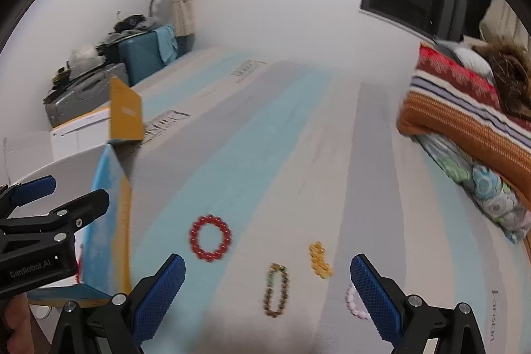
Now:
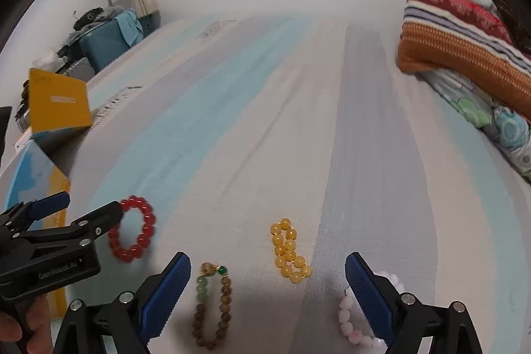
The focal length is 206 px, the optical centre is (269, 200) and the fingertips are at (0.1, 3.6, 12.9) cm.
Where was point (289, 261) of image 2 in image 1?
[320, 266]
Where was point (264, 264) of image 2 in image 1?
[306, 267]
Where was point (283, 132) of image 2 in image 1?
[314, 184]
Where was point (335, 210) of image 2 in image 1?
[345, 239]
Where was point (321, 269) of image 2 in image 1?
[337, 271]
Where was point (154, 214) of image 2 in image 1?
[229, 230]
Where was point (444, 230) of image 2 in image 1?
[412, 258]
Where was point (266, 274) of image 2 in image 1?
[307, 272]
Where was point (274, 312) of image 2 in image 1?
[312, 294]
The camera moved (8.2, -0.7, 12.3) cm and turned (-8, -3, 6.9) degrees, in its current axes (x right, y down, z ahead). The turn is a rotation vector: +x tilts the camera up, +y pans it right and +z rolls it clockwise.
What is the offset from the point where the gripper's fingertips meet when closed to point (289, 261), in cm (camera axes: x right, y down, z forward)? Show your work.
In image 1: (320, 266)
Lens distortion: too large to triangulate
Depth ≈ 17.0 cm
Right of the camera ≈ 1.7 cm
Down from the camera ≈ 5.2 cm
From the fingertips = (right, down, depth) - fingertips = (1.7, 5.2, 17.0) - (0.1, 3.6, 12.9) = (1.6, 1.6, 4.1) cm
Would the fingertips close on that exact spot? no
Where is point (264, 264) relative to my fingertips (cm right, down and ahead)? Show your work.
In image 1: (306, 267)
Lens distortion: small
Corrected for the turn = (306, 267) rotated by (8, 3, -6.9) degrees = (322, 232)
Disparity in x = 322 - 264 = 58 px
Pixels from centre = 322 - 269 = 53 px
Depth = (focal length * move right - pixels from centre * move ahead) / disparity = (206 * 8.2 - 53 * 12.3) / 58 = (1689.2 - 651.9) / 58 = 1037.3 / 58 = 17.9 cm
Right of the camera ≈ -0.5 cm
Down from the camera ≈ 5.8 cm
From the fingertips = (right, down, depth) - fingertips = (-0.5, 5.8, 17.9) - (0.1, 3.6, 12.9) = (-0.6, 2.2, 5.0) cm
Would the fingertips close on that exact spot? no
